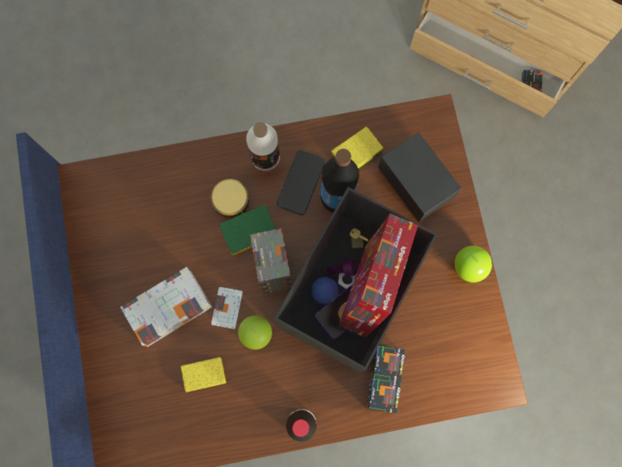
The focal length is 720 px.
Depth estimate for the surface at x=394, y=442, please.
243 centimetres
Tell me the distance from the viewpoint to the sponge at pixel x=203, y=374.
155 centimetres
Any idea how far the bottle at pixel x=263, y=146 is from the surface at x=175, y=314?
40 centimetres
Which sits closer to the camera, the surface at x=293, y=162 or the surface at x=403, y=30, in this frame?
the surface at x=293, y=162
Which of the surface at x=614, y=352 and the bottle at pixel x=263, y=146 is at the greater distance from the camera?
the surface at x=614, y=352
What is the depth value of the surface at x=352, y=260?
159 centimetres
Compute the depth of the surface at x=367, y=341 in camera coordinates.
160 centimetres
